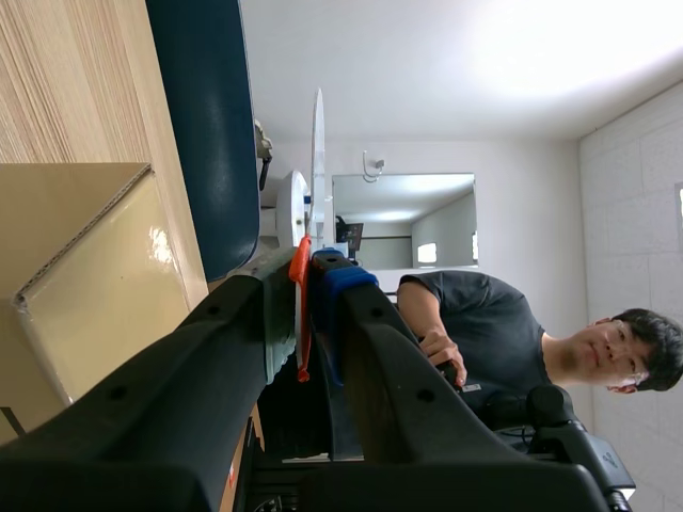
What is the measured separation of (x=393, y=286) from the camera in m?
2.804

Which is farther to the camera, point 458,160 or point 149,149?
point 458,160

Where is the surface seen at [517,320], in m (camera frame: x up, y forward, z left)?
(-0.173, 1.074, -0.437)

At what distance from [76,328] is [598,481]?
0.958 meters

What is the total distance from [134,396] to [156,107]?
442 mm

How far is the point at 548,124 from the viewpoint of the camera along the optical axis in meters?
2.507

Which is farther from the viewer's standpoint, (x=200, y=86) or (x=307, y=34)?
(x=307, y=34)

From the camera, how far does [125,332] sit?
0.156m

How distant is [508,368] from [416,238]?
2224mm

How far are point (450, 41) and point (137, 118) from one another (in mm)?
1585

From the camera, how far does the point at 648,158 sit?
2.175 meters

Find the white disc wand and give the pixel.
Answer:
[317, 148]

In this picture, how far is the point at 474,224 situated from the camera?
2726mm

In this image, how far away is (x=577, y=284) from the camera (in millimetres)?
2696

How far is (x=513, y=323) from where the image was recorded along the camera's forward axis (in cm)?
107.0

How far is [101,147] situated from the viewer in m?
0.330

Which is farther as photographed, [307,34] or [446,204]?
[446,204]

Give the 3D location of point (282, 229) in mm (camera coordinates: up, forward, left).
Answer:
(138, 2416, 379)
